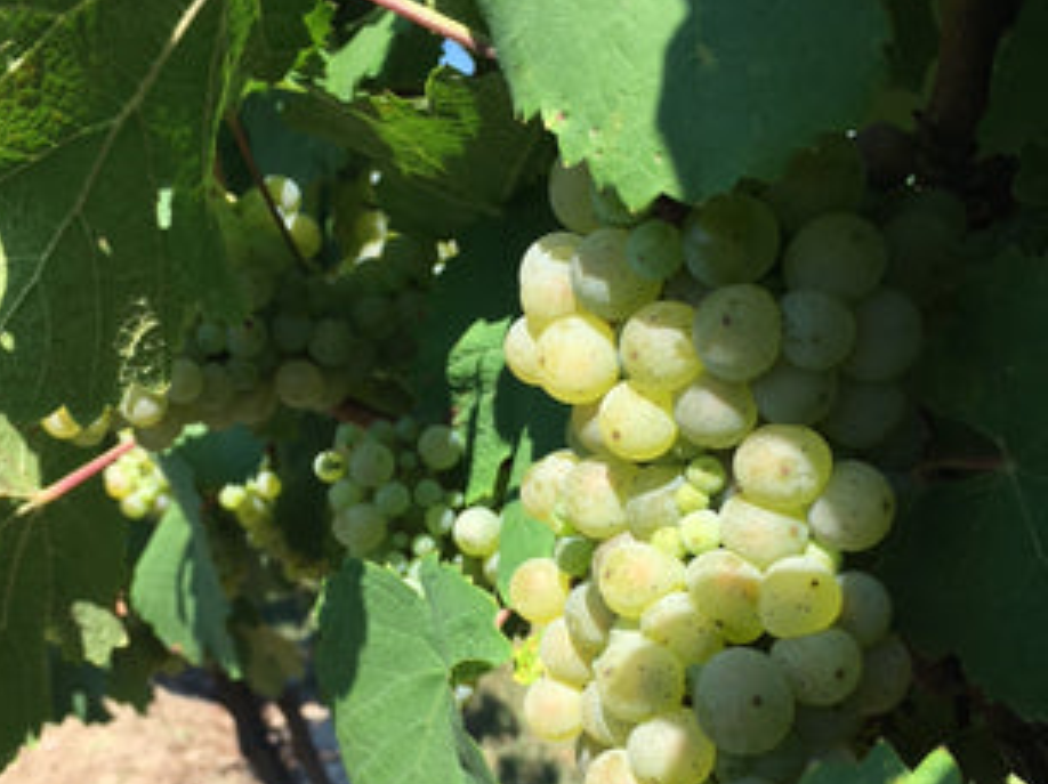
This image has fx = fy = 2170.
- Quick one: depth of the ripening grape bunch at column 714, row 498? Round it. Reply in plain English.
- Estimated at 13 inches.
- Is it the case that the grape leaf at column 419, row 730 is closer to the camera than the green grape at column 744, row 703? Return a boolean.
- False
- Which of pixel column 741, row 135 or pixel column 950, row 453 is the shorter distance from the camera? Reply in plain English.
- Pixel column 741, row 135.
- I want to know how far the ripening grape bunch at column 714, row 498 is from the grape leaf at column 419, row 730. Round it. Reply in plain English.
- Close to 4 inches.
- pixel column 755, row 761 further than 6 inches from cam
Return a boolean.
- True
